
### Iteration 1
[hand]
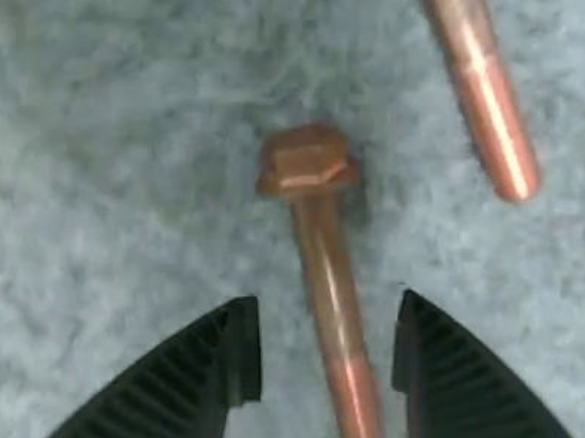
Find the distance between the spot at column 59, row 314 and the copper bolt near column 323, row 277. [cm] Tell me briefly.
Close to 6.1 centimeters.


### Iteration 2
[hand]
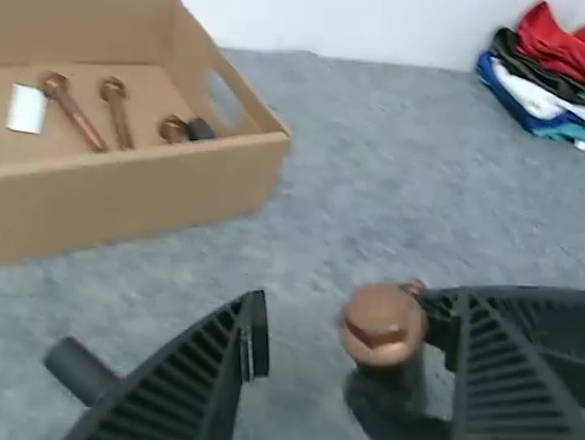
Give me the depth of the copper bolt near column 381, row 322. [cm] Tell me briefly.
Roughly 12.6 centimeters.

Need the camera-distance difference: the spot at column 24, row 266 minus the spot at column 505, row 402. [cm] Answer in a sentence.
The gap is 22.0 centimeters.

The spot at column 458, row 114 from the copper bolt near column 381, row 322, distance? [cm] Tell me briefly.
Approximately 53.3 centimeters.

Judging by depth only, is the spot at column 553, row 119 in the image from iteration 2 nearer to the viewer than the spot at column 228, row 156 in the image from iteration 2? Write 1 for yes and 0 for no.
0

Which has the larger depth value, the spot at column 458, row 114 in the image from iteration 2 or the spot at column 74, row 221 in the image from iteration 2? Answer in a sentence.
The spot at column 458, row 114 in the image from iteration 2, it's more distant.


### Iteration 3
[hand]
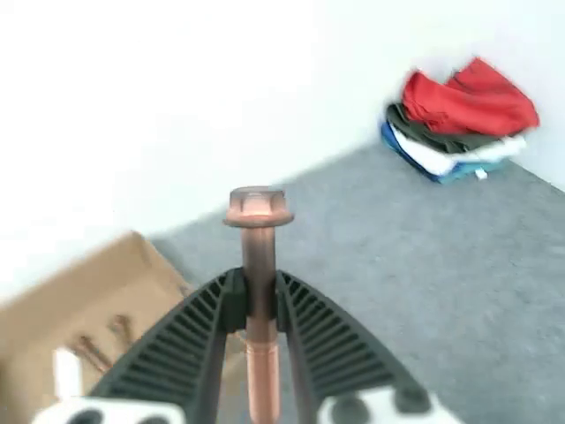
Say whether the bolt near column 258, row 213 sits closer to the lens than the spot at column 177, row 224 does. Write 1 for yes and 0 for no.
1

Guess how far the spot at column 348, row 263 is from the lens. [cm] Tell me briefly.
Roughly 48.7 centimeters from the viewpoint.

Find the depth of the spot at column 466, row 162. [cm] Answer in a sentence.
Its depth is about 58.1 centimeters.

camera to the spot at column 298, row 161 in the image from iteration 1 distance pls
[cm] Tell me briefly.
Estimated at 12.4 centimeters.

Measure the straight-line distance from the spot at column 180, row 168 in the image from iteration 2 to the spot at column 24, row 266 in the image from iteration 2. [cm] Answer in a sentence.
It's about 9.9 centimeters.

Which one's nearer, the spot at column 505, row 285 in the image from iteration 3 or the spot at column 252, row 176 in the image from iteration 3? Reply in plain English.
The spot at column 505, row 285 in the image from iteration 3, I think.

